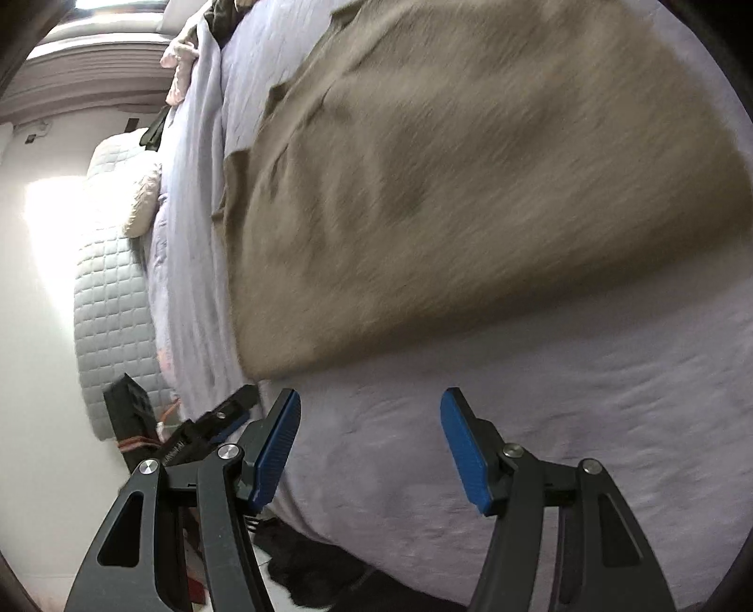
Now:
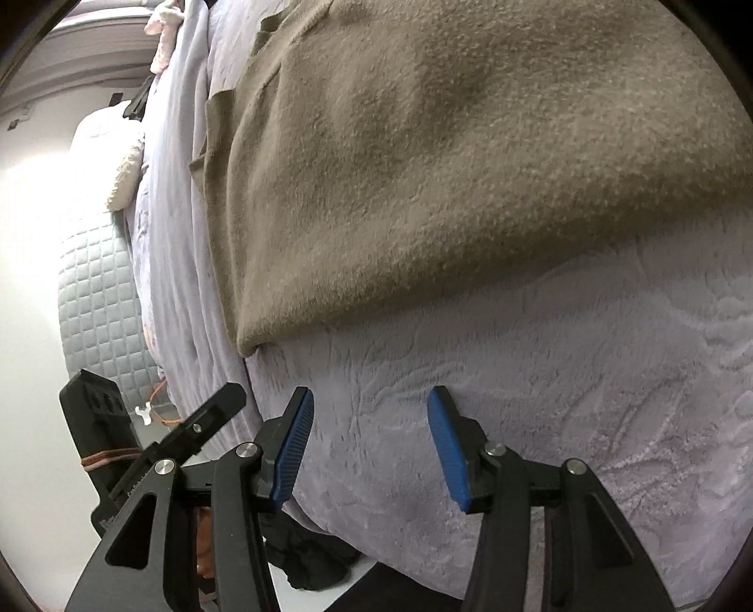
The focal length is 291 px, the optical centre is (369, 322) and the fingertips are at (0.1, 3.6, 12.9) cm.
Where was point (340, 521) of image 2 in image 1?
[335, 525]
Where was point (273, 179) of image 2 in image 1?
[282, 246]
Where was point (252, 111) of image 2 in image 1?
[264, 182]
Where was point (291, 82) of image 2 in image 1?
[297, 168]
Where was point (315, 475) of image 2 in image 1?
[316, 484]
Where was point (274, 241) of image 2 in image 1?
[282, 298]
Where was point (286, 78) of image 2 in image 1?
[290, 161]
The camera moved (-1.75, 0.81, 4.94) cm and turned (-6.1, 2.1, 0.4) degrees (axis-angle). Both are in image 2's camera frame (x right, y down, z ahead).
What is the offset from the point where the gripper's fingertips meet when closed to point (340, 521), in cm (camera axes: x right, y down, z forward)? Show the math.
Match in image 1: (335, 525)
Lens distortion: too large to triangulate
Depth by eye ≈ 21.6 cm
Right of the camera ≈ -2.5 cm
Down from the camera ≈ 17.9 cm
From the fingertips = (right, down, depth) - fingertips = (-2.5, 17.9, 21.6) - (0.1, 3.6, 12.9) = (-2.6, 14.3, 8.7) cm
Would the fingertips close on that exact spot? no
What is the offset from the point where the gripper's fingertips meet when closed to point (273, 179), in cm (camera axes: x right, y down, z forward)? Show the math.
Match in image 1: (282, 246)
Lens distortion: too large to triangulate
Depth by eye ≈ 16.2 cm
Right of the camera ≈ -6.1 cm
Down from the camera ≈ -9.1 cm
From the fingertips = (right, down, depth) - fingertips = (-6.1, -9.1, 16.2) - (0.1, 3.6, 12.9) = (-6.2, -12.7, 3.3) cm
Would the fingertips close on that exact spot? no
